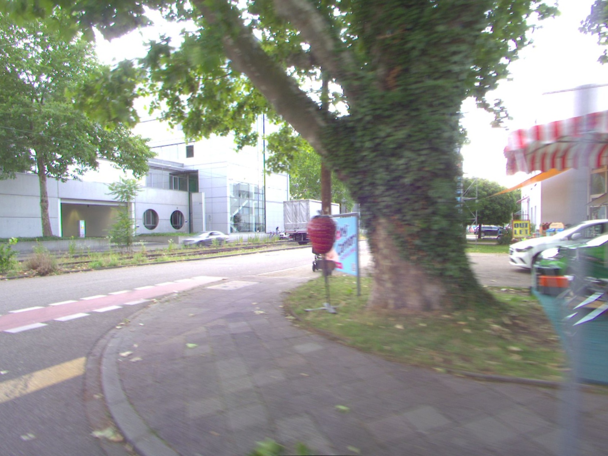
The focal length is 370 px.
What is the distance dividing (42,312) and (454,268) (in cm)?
716

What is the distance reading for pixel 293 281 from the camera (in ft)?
32.2

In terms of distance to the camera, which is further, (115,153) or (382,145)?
(115,153)

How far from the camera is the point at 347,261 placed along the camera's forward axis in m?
7.63

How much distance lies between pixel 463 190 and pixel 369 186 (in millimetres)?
1180

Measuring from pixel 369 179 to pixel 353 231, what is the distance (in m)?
2.59

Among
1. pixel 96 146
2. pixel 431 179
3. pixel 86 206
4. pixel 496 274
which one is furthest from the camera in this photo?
pixel 86 206

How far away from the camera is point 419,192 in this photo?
4522 mm

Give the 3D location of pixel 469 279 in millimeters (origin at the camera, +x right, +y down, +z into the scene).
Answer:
(2192, 650, 4836)

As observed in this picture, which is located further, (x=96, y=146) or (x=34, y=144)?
(x=34, y=144)

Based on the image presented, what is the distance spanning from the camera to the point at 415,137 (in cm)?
429

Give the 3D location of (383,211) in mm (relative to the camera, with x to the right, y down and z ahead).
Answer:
(1040, -211, 4801)

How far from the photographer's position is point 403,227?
4.77 metres

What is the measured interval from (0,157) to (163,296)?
24.7 m

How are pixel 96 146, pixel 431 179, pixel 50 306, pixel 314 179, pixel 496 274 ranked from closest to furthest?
pixel 431 179 → pixel 50 306 → pixel 496 274 → pixel 96 146 → pixel 314 179

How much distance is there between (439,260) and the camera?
187 inches

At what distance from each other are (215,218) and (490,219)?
33095mm

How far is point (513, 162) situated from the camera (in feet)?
21.9

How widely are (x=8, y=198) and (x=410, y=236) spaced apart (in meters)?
38.5

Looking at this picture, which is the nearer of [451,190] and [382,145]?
[451,190]

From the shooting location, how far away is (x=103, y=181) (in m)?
40.5

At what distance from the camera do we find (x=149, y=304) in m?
7.80

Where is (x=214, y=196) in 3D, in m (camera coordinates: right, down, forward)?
(-11.32, -3.86, 48.27)
